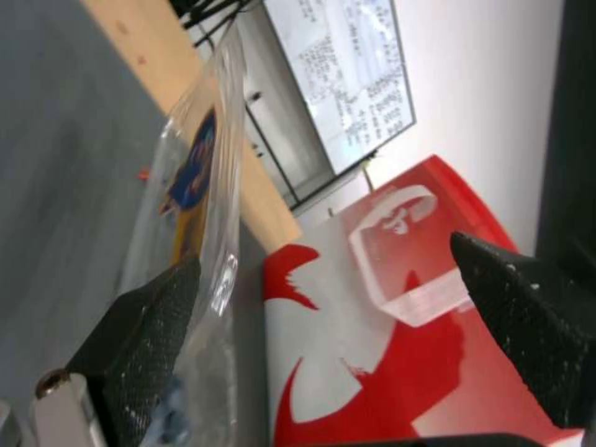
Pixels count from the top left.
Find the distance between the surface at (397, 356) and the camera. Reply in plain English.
It's 29.2 cm away.
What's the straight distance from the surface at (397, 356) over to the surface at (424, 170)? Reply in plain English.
Somewhere around 19.7 cm.
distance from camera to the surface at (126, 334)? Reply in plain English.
It's about 7.4 cm away.
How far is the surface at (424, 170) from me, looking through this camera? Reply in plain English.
It's roughly 39.8 cm from the lens.
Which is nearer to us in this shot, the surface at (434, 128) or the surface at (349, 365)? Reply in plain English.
It's the surface at (349, 365).
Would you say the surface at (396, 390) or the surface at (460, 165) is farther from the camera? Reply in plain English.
The surface at (460, 165) is deeper.
